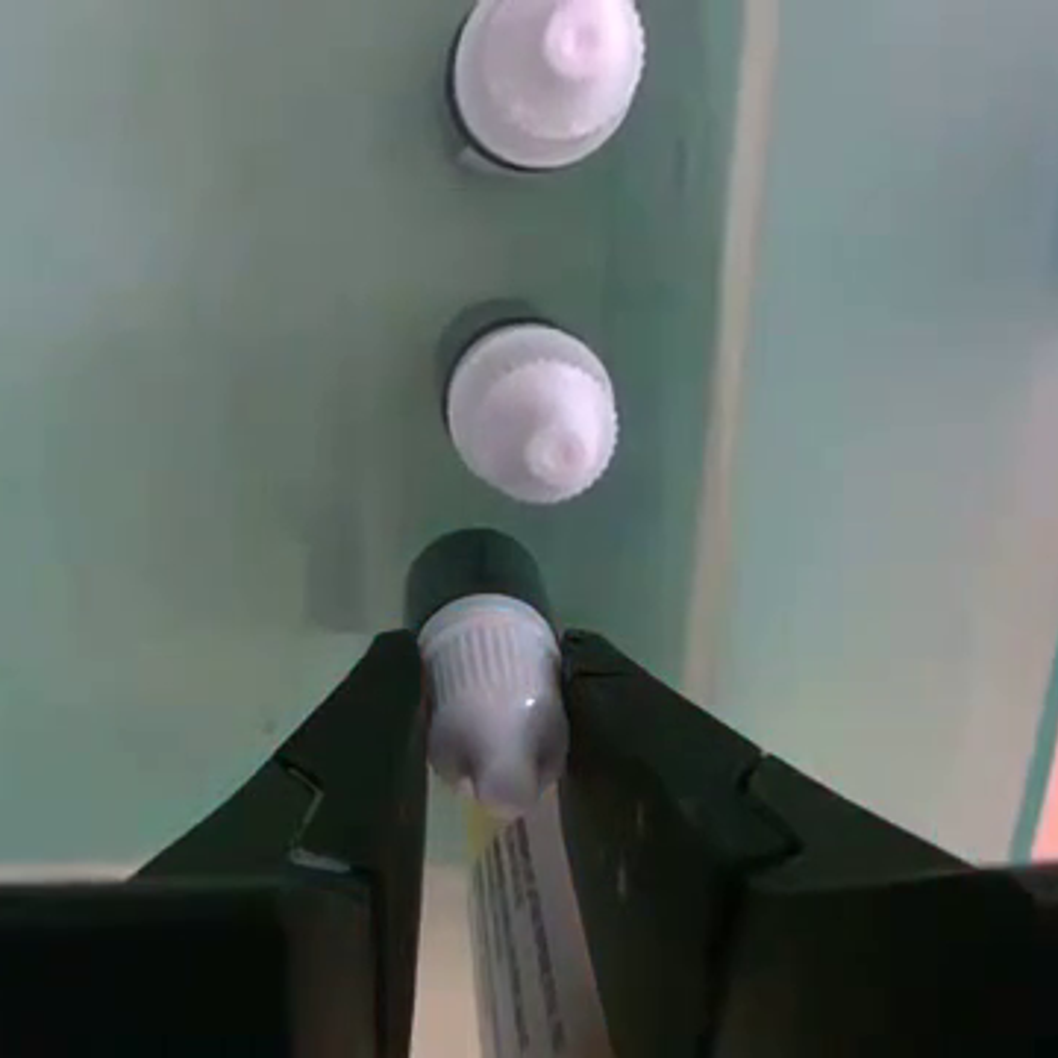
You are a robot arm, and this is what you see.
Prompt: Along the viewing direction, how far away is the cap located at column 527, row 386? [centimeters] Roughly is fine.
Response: ~9 cm

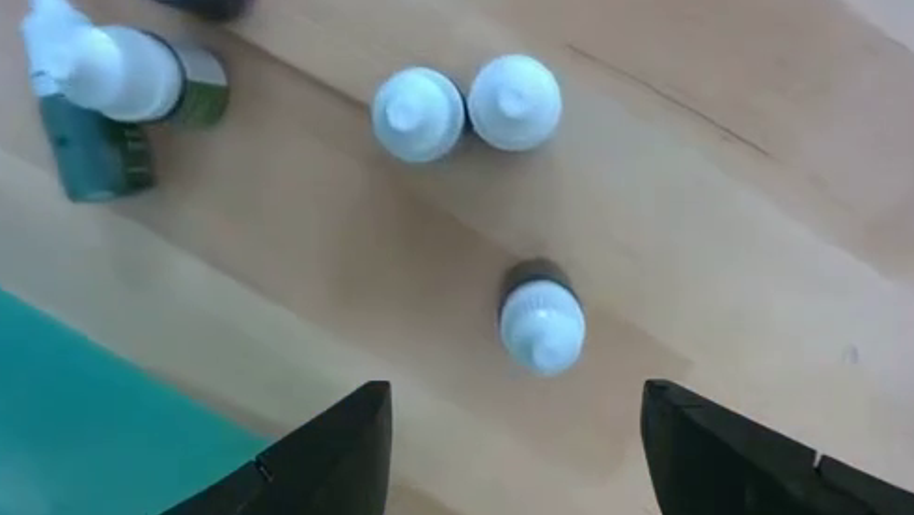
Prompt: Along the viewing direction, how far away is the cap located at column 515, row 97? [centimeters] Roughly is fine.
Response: ~10 cm

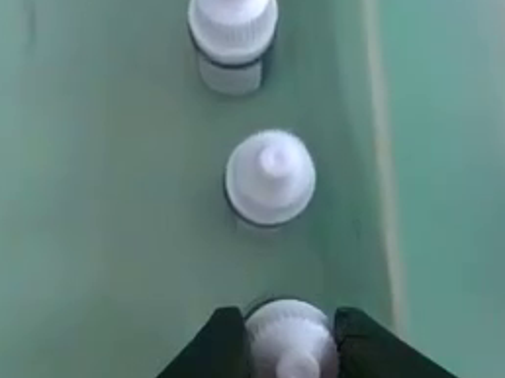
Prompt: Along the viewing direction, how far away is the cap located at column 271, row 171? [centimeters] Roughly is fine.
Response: ~11 cm

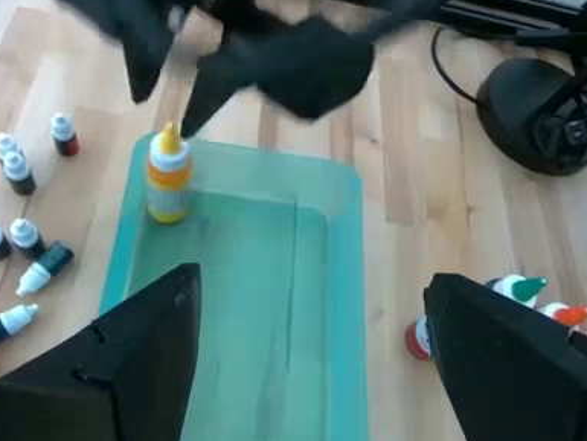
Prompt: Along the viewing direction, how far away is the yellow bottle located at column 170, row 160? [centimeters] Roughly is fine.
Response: ~35 cm

